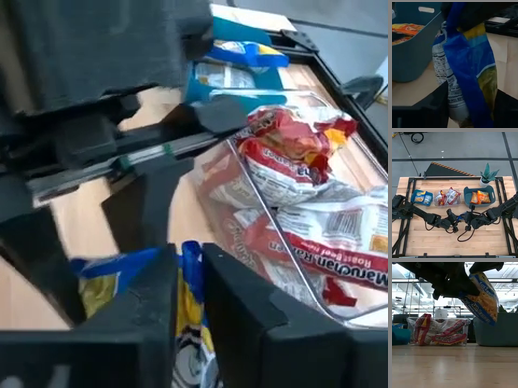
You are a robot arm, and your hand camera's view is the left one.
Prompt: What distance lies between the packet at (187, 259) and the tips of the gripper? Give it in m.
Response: The gap between the jaw tips and the packet at (187, 259) is about 0.011 m.

